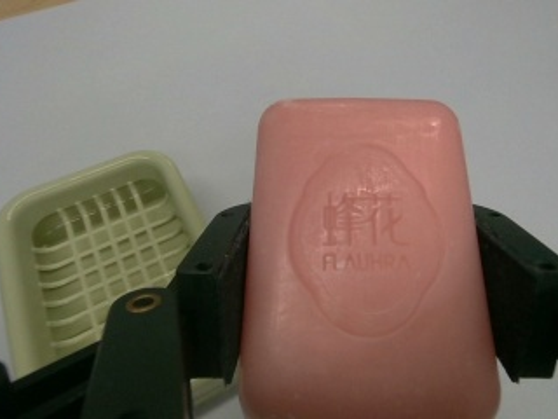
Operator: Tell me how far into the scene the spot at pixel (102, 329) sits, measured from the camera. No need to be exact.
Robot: approx. 17 centimeters
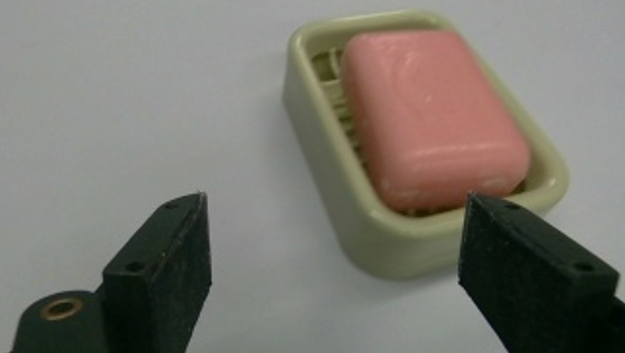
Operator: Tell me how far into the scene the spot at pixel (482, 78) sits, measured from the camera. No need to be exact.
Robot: approx. 17 centimeters
